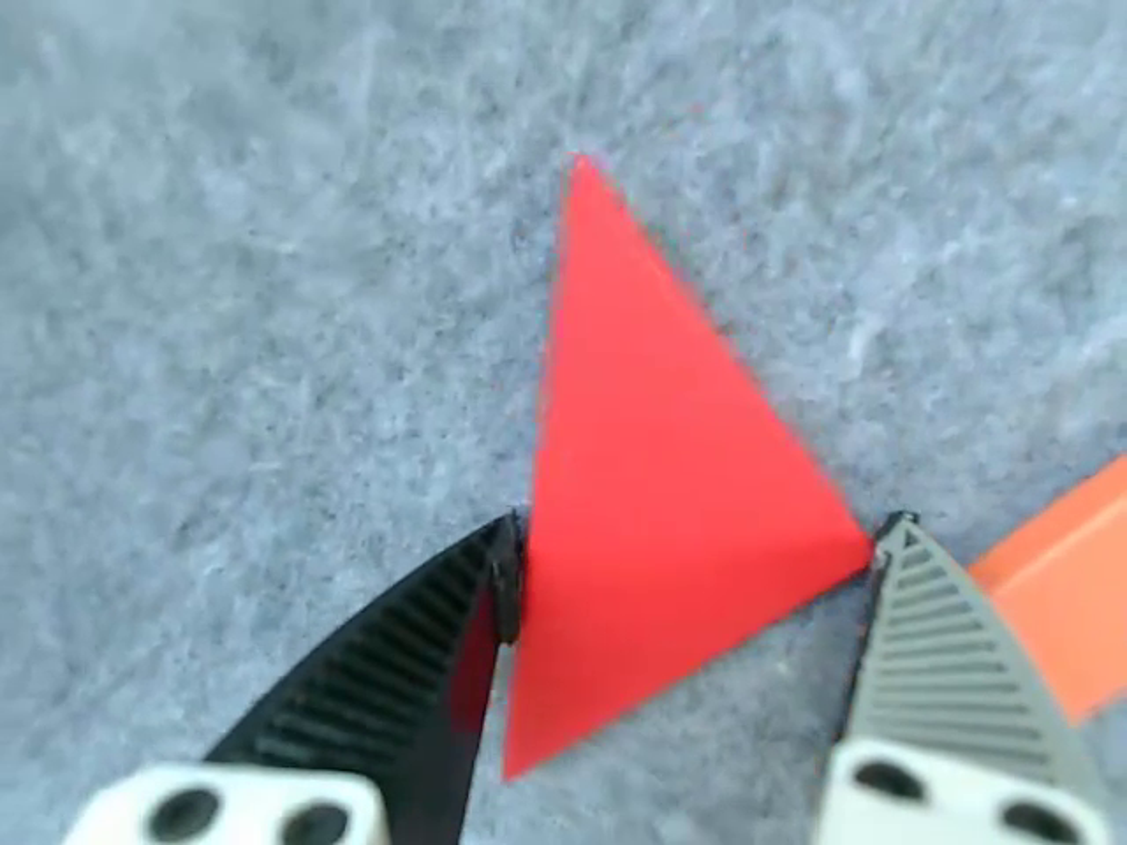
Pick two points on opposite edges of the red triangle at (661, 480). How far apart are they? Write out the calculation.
Actual span ≈ 4.2 cm
Edges: (535, 467), (840, 500)
Span in the image = √((840 - 535)² + (500 - 467)²) = 307 px
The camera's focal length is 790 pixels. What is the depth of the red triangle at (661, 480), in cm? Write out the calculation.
Distance = focal length · actual span / span in the image = 790 · 4.2 / 307 = 10.8 cm
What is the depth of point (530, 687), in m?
0.125
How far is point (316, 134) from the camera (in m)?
0.099
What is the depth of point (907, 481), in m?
0.111
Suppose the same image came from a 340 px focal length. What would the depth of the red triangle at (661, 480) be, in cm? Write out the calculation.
Distance = focal length · actual span / span in the image = 340 · 4.2 / 307 = 4.7 cm
